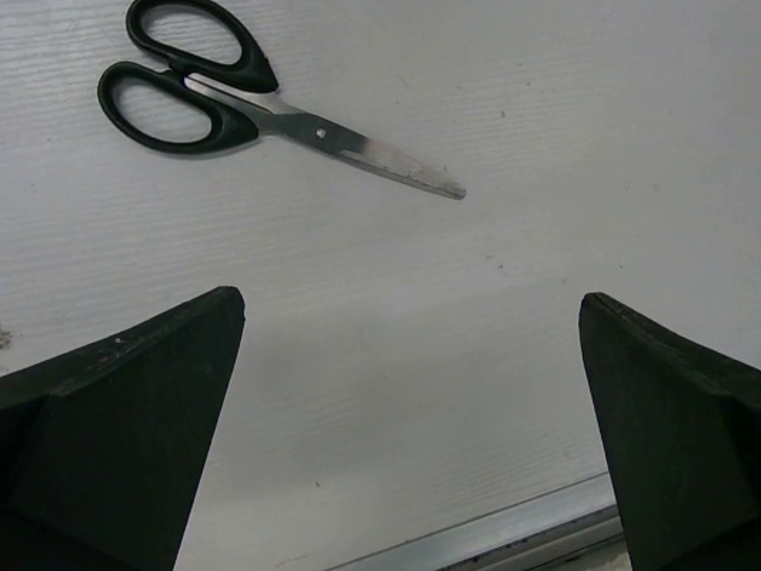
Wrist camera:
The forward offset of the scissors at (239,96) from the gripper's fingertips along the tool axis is 11 centimeters.
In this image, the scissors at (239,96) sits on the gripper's left.
